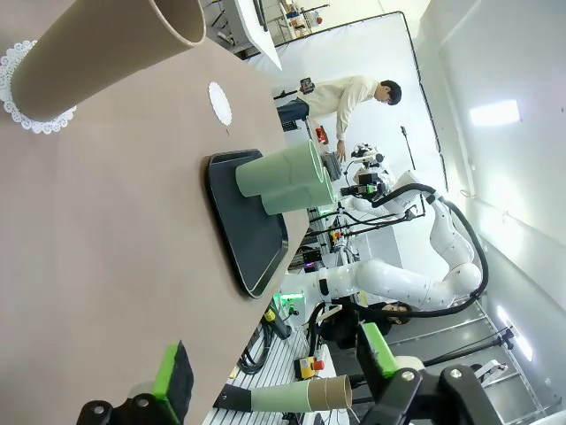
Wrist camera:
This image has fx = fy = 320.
Check: the spot at pixel 225,156 nearer than 110 cm to camera?
Yes
Which is closer to the camera if you compare the spot at pixel 404,275 and the spot at pixel 112,341?
The spot at pixel 112,341
what depth is the spot at pixel 138,356 at
(in cm)
~27.1 cm
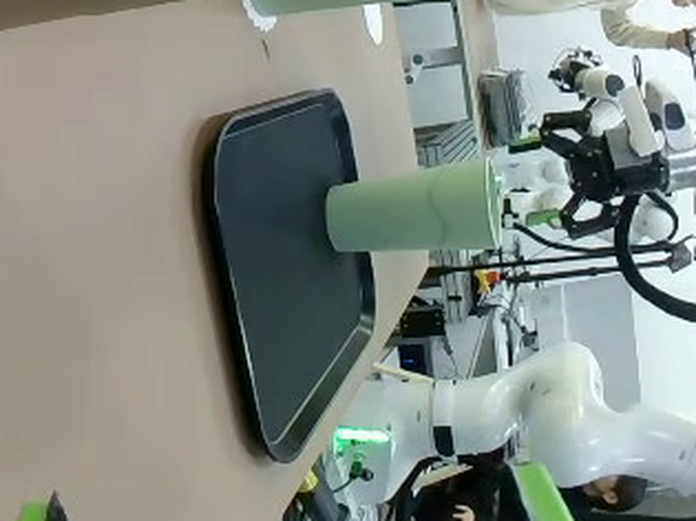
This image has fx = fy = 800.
Check: the spot at pixel 679,436 nearer than 200 cm to camera?
Yes
Which is closer to the camera if you compare the spot at pixel 235,124 and the spot at pixel 80,146?
The spot at pixel 80,146
what depth is the spot at pixel 438,345 at
(in cm)
~294.6 cm
